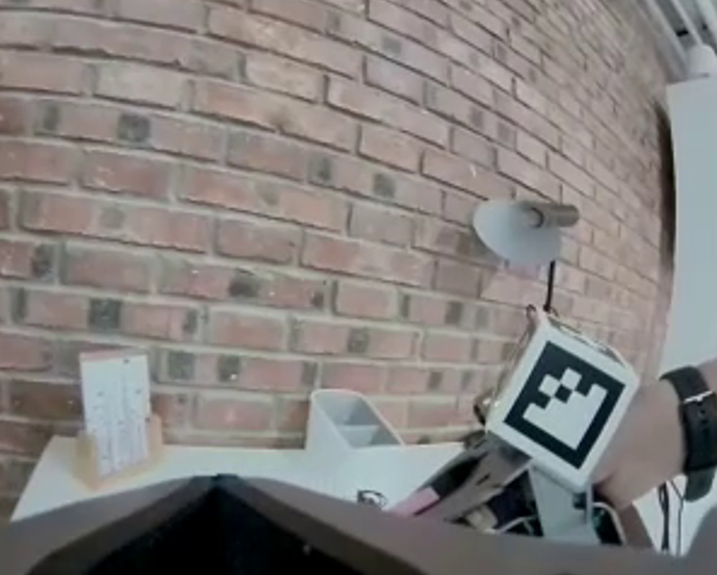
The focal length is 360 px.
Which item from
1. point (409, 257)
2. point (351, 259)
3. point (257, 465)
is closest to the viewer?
point (257, 465)

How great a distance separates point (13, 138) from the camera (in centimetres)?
27.3

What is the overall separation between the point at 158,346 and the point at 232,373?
0.352 feet

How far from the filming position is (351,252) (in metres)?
0.538

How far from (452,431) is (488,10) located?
0.840m

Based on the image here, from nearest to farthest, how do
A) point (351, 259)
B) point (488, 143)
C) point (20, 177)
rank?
1. point (20, 177)
2. point (351, 259)
3. point (488, 143)

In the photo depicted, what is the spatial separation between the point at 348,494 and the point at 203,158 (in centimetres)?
45.0

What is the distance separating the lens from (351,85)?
1.713 ft

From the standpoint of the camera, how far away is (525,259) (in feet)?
2.230

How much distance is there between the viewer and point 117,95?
0.340 m

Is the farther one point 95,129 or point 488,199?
point 488,199

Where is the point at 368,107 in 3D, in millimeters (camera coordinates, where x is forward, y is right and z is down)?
(541, 27, -268)

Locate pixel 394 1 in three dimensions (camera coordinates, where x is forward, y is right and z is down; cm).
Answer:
(56.7, 9.8, -48.1)

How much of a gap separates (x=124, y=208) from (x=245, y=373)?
10.45 inches

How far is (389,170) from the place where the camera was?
22.35 inches

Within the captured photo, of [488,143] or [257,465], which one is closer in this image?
[257,465]

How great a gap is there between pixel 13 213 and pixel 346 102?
47.5 centimetres

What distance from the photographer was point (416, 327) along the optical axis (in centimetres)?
62.1

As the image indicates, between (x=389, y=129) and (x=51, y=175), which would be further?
(x=389, y=129)

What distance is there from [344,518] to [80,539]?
2.29 inches

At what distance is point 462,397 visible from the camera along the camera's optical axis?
0.705m

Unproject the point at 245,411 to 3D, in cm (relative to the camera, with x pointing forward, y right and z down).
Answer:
(46.7, -14.6, 17.2)

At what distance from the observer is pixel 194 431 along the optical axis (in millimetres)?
427
